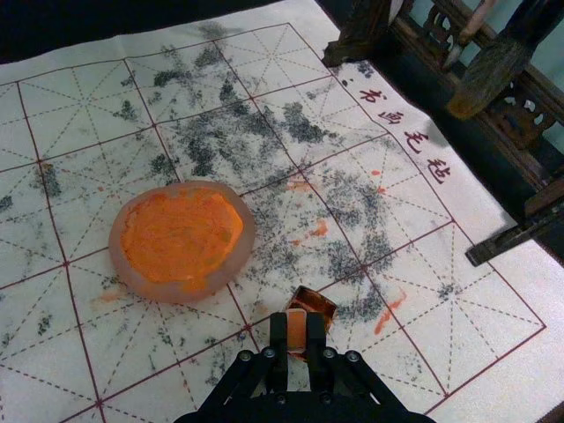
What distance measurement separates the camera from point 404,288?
265 mm

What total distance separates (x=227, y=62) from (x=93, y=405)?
0.329 metres

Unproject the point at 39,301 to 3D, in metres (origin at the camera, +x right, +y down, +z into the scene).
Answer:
(-0.164, 0.062, 0.234)

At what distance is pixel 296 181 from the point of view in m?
0.304

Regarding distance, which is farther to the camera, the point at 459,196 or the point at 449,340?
the point at 459,196

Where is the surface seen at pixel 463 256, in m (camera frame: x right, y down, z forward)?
(0.151, 0.037, 0.283)

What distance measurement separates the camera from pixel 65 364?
0.712 feet

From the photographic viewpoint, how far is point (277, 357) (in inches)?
5.25

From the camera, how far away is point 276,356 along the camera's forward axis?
5.23 inches

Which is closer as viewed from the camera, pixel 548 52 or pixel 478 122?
pixel 478 122

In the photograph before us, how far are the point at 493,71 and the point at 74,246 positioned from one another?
32.7cm

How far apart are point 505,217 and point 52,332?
14.39 inches

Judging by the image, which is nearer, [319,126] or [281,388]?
[281,388]

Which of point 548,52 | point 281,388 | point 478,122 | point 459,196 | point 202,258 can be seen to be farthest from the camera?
point 548,52

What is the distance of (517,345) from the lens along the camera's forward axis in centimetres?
25.0

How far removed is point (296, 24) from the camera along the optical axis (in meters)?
0.417

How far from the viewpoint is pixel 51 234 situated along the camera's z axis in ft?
0.848

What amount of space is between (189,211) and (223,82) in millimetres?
165

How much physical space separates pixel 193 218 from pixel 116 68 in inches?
8.09

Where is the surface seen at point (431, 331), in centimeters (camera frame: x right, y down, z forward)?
(11.0, 8.7, 25.0)

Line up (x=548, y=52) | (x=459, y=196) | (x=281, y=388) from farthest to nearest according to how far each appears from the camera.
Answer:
(x=548, y=52) → (x=459, y=196) → (x=281, y=388)

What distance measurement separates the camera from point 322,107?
0.354m

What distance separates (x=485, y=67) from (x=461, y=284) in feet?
0.529
